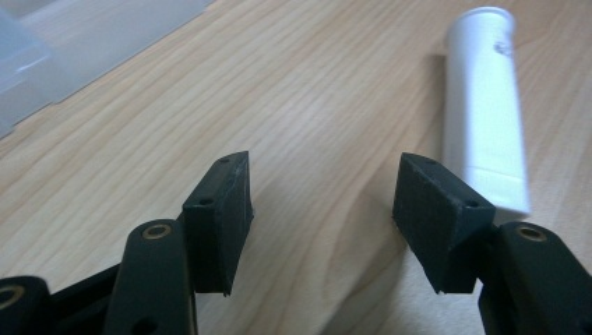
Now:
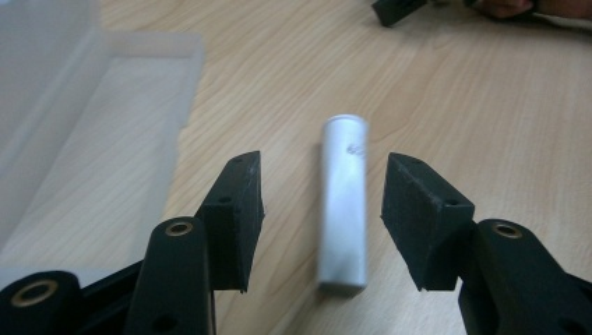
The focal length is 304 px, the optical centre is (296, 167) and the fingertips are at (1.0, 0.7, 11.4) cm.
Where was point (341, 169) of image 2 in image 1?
[486, 72]
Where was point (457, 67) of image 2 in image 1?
out of view
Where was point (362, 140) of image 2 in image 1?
[510, 39]
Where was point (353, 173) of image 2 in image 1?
[503, 77]
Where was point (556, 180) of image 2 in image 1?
out of view
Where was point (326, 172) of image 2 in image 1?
[461, 77]
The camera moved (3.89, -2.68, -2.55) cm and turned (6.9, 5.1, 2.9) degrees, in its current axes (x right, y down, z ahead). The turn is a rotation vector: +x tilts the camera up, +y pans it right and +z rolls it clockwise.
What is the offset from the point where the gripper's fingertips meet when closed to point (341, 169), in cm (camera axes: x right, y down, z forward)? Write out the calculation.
In image 1: (486, 72)
Lens distortion: small
Without the rotation = (486, 72) rotated by (-6.9, -5.1, -2.9) degrees = (442, 106)
Disparity in x = 442 - 341 = 101 px
Pixels from centre = 442 - 296 = 146 px
Depth = (focal length * move right - pixels from centre * move ahead) / disparity = (304 * 3.89 - 146 * (-2.55)) / 101 = (1182.56 - (-372.3)) / 101 = 1554.86 / 101 = 15.4 cm
Right of the camera = (x - centre x) * depth / focal length = (341 - 296) * 15.4 / 304 = 2.3 cm
Down from the camera = (y - centre y) * depth / focal length = (169 - 167) * 15.4 / 304 = 0.1 cm
Offset = (right, down, depth) - fingertips = (2.3, 0.1, 15.4) - (1.0, 0.7, 11.4) = (1.3, -0.6, 4.0) cm
Is that point where the fingertips would close? no
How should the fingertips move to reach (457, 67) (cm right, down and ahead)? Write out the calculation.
In image 1: out of view, so can't triangulate
Depth by eye: about 23.9 cm
Right of the camera: about 12.8 cm
Down from the camera: about -8.0 cm
Offset = (right, down, depth) - fingertips = (12.8, -8.0, 23.9) - (1.0, 0.7, 11.4) = (11.8, -8.7, 12.5) cm
Is that point where the fingertips would close? no
